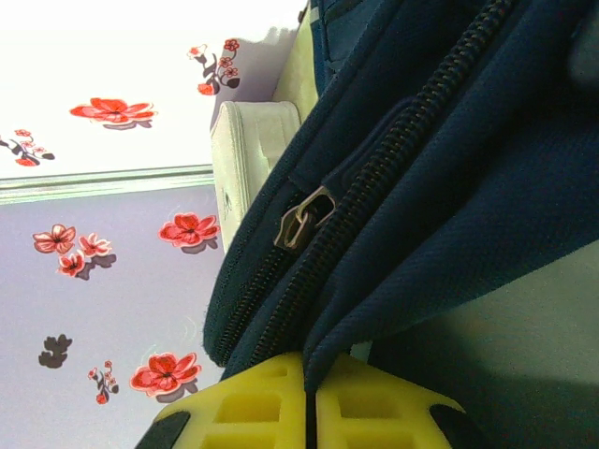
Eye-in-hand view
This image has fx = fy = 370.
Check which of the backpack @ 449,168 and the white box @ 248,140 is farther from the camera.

white box

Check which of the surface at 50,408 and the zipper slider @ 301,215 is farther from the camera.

surface at 50,408

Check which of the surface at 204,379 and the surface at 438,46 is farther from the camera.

surface at 204,379

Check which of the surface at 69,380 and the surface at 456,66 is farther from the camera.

surface at 69,380

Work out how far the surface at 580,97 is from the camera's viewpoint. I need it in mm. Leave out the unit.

68

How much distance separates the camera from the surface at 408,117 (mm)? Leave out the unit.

76

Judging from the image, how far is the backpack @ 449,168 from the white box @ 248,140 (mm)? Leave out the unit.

400

